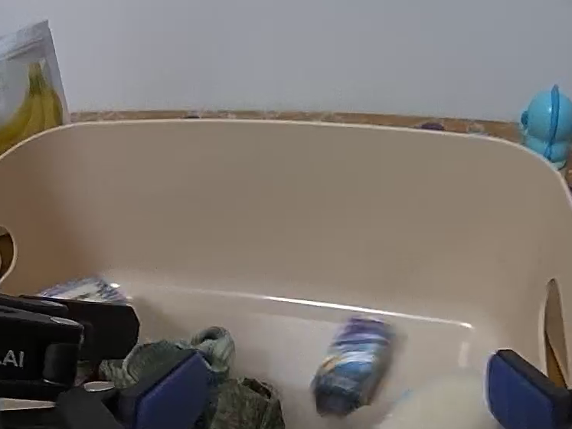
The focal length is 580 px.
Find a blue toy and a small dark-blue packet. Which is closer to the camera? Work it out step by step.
Blue toy: at (552, 126), depth ≈ 44.4 cm
Small dark-blue packet: at (357, 363), depth ≈ 28.9 cm
Compare the depths: 28.9 < 44.4
Closer to the camera: small dark-blue packet
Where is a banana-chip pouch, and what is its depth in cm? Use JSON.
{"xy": [8, 93], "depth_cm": 38.8}
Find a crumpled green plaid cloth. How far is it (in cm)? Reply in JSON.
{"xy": [222, 401], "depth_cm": 24.7}
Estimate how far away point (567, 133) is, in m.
0.450
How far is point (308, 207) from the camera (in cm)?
31.0
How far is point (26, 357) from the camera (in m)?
0.127
